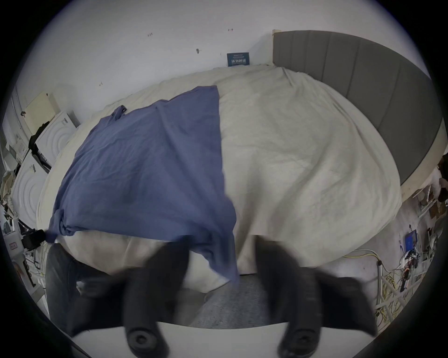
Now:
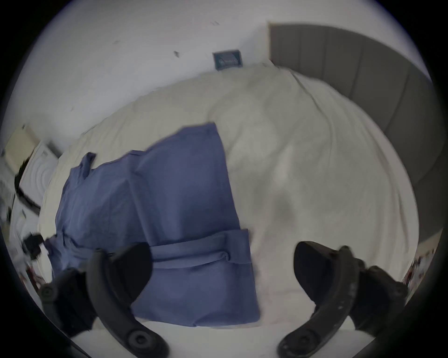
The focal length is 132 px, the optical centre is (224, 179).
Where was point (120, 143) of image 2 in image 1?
[149, 100]
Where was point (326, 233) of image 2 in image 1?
[276, 127]
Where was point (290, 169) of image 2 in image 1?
[255, 102]
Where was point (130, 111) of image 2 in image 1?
[156, 87]
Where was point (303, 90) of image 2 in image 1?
[285, 76]
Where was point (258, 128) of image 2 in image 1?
[242, 89]
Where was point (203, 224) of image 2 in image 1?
[199, 118]
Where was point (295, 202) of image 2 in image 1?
[255, 113]
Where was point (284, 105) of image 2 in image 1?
[264, 81]
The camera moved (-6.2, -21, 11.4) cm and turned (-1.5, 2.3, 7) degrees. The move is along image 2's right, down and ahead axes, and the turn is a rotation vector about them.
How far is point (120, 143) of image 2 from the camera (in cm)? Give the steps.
In image 1: (149, 100)
Lens distortion: too large to triangulate
Estimated depth ≈ 33.2 cm
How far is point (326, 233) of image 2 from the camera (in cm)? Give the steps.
In image 1: (276, 127)
Lens distortion: too large to triangulate
Estimated depth ≈ 14.6 cm
